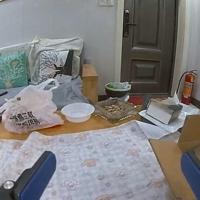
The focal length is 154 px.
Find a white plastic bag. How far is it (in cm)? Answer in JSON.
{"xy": [31, 111], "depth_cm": 46.1}
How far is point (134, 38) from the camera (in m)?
2.003
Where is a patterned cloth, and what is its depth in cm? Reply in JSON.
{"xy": [94, 176], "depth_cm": 36.6}
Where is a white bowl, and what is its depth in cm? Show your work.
Pixel: (78, 112)
Opposite edges: (62, 113), (94, 112)
Span in the image = sqrt((94 - 62)^2 + (113 - 112)^2) = 32 px
Real span: about 13.3 cm
Distance = focal length * real span / span in the image = 154 * 13.3 / 32 = 64.0 cm
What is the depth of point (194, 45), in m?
1.936
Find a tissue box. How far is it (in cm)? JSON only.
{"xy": [163, 110], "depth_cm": 54.4}
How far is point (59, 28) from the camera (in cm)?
153.0
